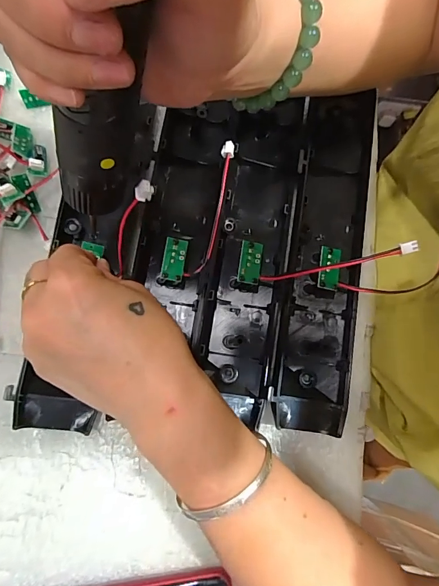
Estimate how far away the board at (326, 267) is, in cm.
23.3
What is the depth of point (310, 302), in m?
0.262
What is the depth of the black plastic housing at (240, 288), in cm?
27.1
